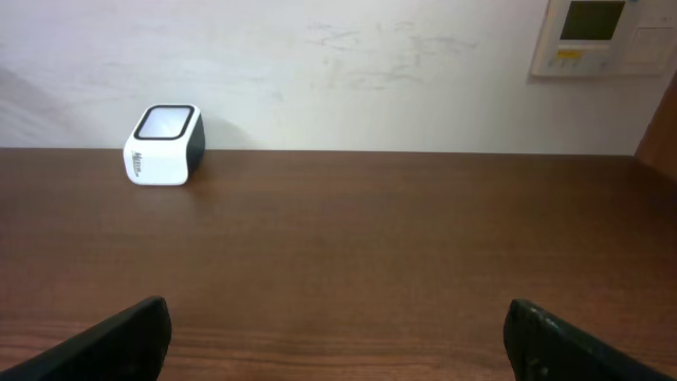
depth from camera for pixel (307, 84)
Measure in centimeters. Measured from the camera, pixel (307, 84) is 57.9cm away.
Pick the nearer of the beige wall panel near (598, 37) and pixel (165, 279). Comparing the beige wall panel near (598, 37) and pixel (165, 279), the smaller distance from the camera belongs to pixel (165, 279).
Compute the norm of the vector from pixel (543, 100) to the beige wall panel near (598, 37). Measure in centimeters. The distance of pixel (543, 100) from the beige wall panel near (598, 37) is about 11.5cm.
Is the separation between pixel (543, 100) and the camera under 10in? No
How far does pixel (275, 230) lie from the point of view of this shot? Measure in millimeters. The distance from the camera to pixel (275, 230) is 415mm.
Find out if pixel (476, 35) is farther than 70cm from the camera No
